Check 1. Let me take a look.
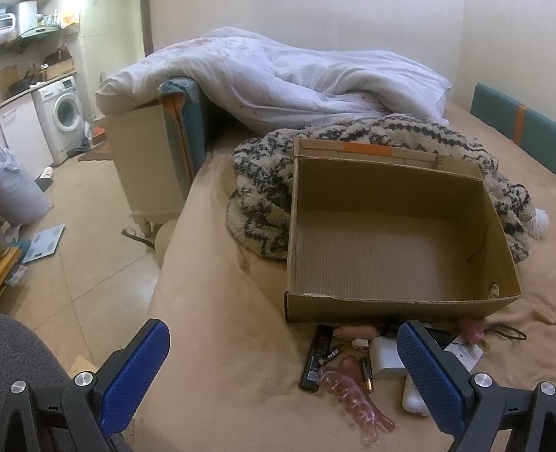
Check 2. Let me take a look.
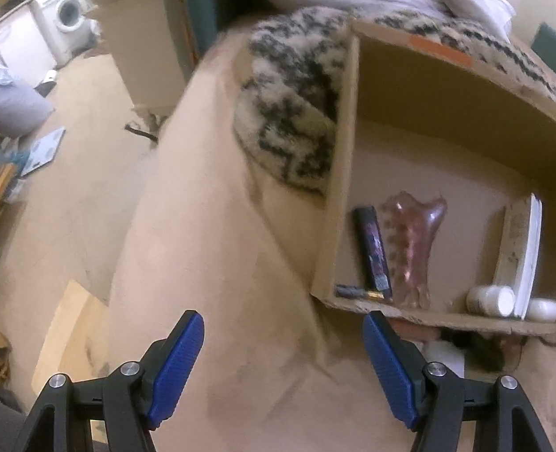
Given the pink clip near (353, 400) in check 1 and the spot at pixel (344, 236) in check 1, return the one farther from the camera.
spot at pixel (344, 236) in check 1

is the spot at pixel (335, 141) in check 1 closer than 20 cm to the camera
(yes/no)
No

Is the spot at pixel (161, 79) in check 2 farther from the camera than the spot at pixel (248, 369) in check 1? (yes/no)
Yes

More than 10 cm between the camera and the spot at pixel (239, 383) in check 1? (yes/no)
Yes

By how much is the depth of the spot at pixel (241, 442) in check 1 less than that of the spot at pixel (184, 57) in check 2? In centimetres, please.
23.9

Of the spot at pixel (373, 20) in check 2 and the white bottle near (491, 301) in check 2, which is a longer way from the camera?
spot at pixel (373, 20) in check 2

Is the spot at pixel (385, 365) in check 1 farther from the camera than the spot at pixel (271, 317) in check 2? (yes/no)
Yes

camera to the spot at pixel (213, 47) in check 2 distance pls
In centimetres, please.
42.4

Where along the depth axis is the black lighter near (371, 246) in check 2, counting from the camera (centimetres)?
21.7

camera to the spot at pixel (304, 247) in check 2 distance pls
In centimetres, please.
23.0

